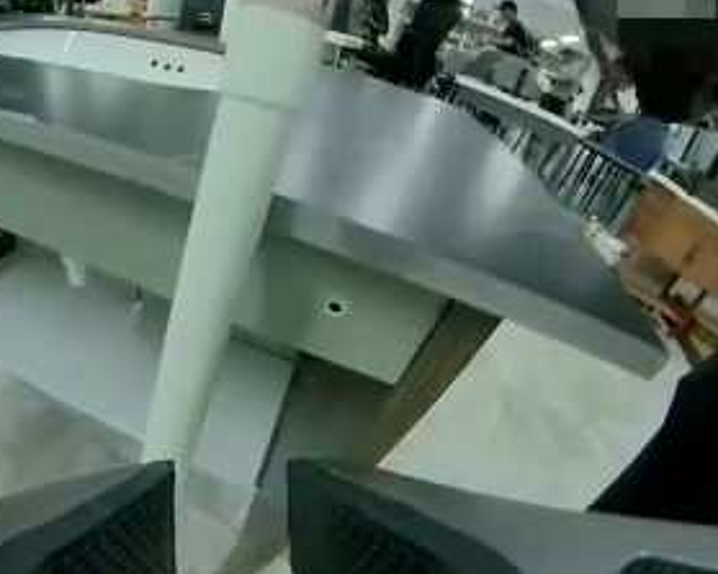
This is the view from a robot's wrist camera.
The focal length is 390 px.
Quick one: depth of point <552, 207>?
21.5 cm
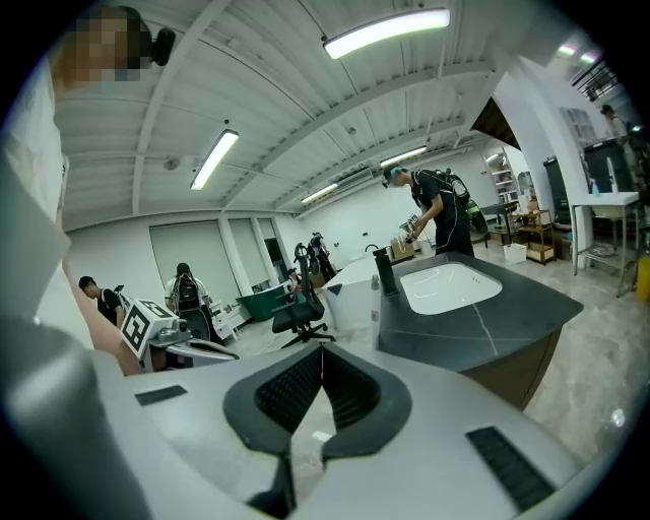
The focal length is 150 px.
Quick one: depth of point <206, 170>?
152.8 cm
